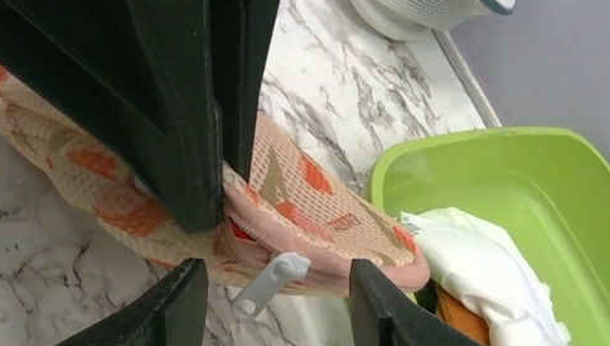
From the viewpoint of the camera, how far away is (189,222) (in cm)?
14.6

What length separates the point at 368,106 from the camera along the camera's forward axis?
0.517m

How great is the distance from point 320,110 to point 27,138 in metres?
0.309

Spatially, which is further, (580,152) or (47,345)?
(580,152)

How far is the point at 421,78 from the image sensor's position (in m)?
0.592

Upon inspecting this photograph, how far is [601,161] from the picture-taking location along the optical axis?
0.541m

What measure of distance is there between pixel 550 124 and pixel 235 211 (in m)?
0.550

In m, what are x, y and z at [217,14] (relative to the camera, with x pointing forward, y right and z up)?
(0.119, -0.019, 0.034)

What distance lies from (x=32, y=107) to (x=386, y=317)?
0.150 m

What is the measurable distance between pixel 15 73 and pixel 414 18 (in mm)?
471

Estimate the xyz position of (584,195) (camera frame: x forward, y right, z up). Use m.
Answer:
(0.557, 0.285, -0.023)

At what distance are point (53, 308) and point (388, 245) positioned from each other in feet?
0.601

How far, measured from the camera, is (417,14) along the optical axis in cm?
54.3

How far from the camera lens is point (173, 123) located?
0.396 ft

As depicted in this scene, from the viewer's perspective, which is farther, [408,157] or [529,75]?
[529,75]

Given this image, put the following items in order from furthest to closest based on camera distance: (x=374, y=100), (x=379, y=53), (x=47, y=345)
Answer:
(x=379, y=53) > (x=374, y=100) > (x=47, y=345)

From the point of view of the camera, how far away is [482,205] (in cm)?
53.1

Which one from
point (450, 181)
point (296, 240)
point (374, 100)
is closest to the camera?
point (296, 240)

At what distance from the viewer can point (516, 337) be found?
12.43 inches

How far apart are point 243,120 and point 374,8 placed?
0.447 meters

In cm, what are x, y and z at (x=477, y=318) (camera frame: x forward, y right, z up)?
(33.7, 10.7, -9.1)

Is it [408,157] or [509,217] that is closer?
[408,157]

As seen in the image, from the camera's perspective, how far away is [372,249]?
0.643 ft
